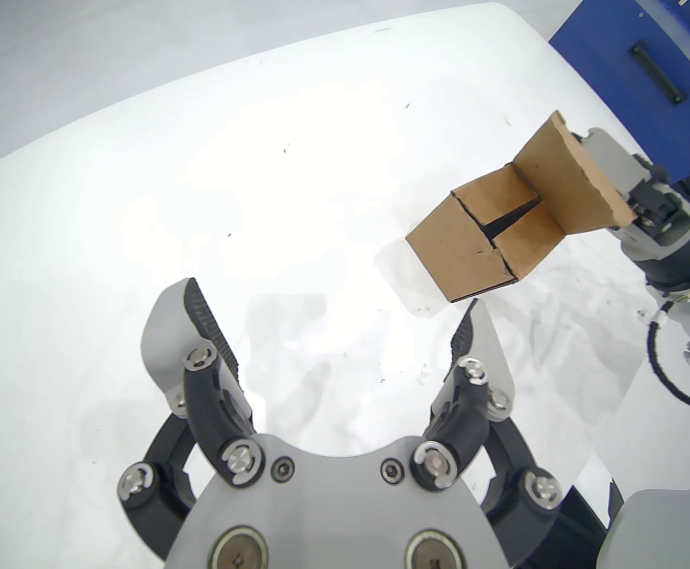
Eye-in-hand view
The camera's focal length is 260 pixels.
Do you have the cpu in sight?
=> no
Do you have the carton in sight?
=> yes
